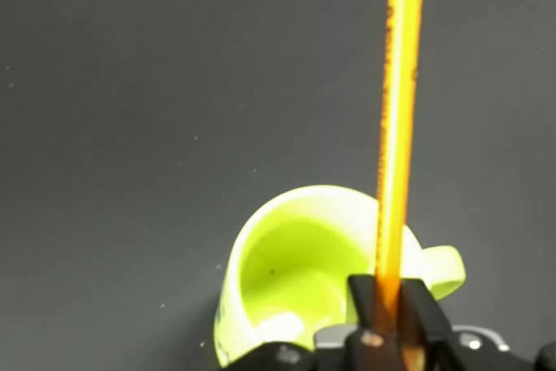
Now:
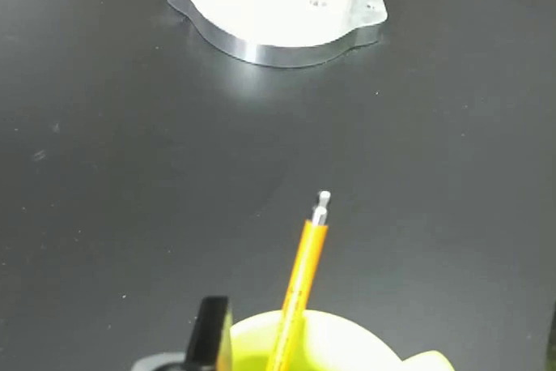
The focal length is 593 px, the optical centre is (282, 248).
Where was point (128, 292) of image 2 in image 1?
[199, 135]
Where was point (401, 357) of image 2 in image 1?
[422, 246]
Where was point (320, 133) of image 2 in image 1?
hidden
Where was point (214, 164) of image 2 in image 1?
[297, 28]
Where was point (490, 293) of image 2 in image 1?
[518, 207]
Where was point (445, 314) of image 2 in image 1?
[472, 217]
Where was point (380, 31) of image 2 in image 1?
out of view
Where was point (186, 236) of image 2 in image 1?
[258, 94]
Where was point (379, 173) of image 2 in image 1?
[450, 71]
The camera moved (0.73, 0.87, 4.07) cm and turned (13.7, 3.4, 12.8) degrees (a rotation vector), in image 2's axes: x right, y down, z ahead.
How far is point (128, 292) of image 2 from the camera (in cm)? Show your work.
In image 1: (199, 135)
Lens distortion: small
Corrected for the turn = (199, 135) rotated by (-13.7, -3.4, -12.8) degrees = (157, 302)
Disparity in x = 157 - 128 = 29 px
Pixels from centre = 157 - 282 = -125 px
Depth = (focal length × move right - pixels from centre × move ahead) / disparity = (593 × 0.73 - (-125) × 4.07) / 29 = (432.89 - (-508.75)) / 29 = 941.64 / 29 = 32.5 cm
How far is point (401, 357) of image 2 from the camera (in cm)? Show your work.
In image 1: (422, 246)
Lens distortion: small
Corrected for the turn = (422, 246) rotated by (-13.7, -3.4, -12.8) degrees = (400, 361)
Disparity in y = 361 - 357 = 4 px, too small to triangulate
Estimated depth ≈ 32.6 cm
